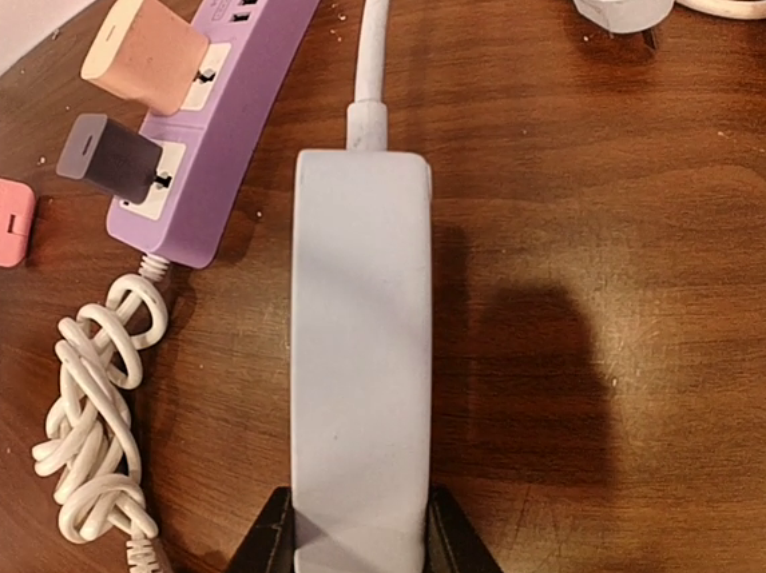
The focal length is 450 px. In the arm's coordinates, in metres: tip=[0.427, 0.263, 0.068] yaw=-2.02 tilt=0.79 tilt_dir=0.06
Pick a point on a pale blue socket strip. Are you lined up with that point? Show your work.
Pale blue socket strip: at (357, 350)
Spot straight below the gripper: (357, 509)
Offset right in the image ≈ 0.009 m
Offset up in the image ≈ 0.036 m
Image right, in the arm's axes = (cos(yaw), sin(yaw)) = (cos(-2.02), sin(-2.02)) = (-0.434, -0.901)
Image up, in the arm's axes = (-sin(yaw), cos(yaw)) = (0.901, -0.434)
Move = offset right × image right + offset up × image up = 0.009 × (-0.434, -0.901) + 0.036 × (0.901, -0.434) = (0.029, -0.024) m
Target = tip + move = (0.427, 0.263) + (0.029, -0.024) = (0.456, 0.239) m
Distance to move = √(0.029² + (-0.024)²) = 0.038 m
Lined up (within 0.02 m)? 0.038 ≥ 0.02, so no
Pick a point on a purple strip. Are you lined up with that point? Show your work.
Purple strip: at (218, 110)
Spot straight below the gripper: (357, 509)
Offset right in the image ≈ -0.070 m
Offset up in the image ≈ 0.137 m
Image right, in the arm's axes = (cos(yaw), sin(yaw)) = (cos(-2.02), sin(-2.02)) = (-0.434, -0.901)
Image up, in the arm's axes = (-sin(yaw), cos(yaw)) = (0.901, -0.434)
Move = offset right × image right + offset up × image up = -0.070 × (-0.434, -0.901) + 0.137 × (0.901, -0.434) = (0.154, 0.004) m
Target = tip + move = (0.427, 0.263) + (0.154, 0.004) = (0.581, 0.267) m
Distance to move = √(0.154² + 0.004²) = 0.154 m
Lined up (within 0.02 m)? 0.154 ≥ 0.02, so no
